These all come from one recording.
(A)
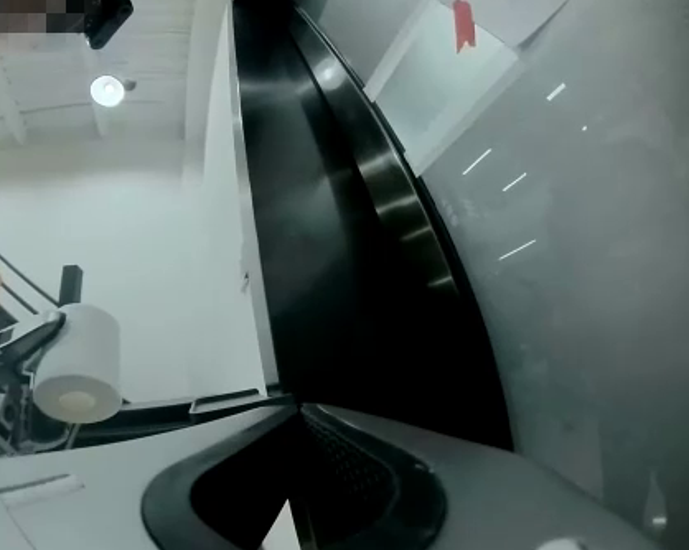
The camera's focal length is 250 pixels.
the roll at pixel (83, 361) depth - 0.14 m
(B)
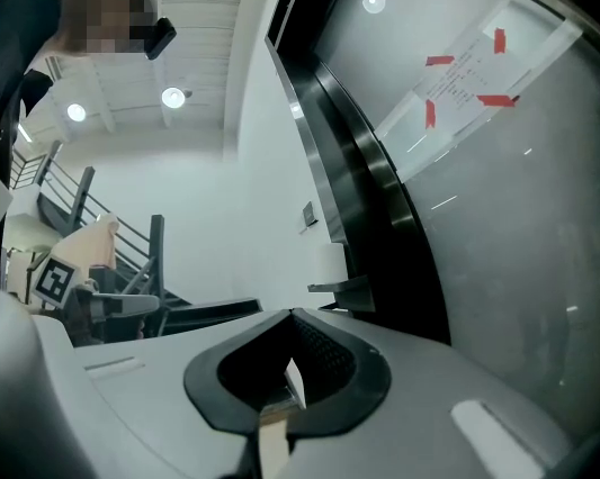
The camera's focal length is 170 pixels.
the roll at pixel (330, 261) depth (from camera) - 0.44 m
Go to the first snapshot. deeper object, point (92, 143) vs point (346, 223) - point (92, 143)
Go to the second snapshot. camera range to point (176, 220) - 3.21 m
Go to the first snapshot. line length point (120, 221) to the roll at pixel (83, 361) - 4.37 m
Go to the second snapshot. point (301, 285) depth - 0.91 m
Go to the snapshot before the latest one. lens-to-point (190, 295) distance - 3.01 m
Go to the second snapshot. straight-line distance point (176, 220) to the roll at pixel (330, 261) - 3.98 m
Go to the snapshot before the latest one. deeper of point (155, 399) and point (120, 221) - point (120, 221)
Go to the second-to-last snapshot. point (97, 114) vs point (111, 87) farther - point (97, 114)
